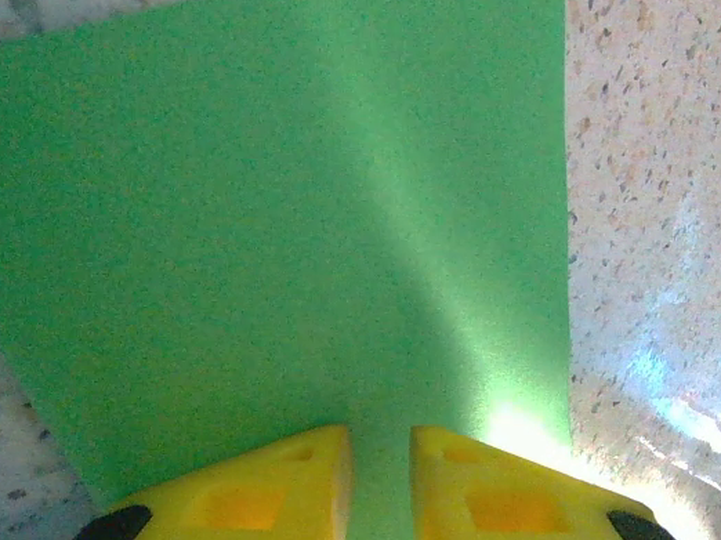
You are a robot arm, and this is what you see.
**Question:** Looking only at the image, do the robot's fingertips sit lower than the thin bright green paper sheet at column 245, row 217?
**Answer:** yes

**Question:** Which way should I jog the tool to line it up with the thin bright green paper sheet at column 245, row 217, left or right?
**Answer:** left

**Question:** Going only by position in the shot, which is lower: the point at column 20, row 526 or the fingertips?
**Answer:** the point at column 20, row 526

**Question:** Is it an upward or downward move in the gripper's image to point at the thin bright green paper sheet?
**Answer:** up

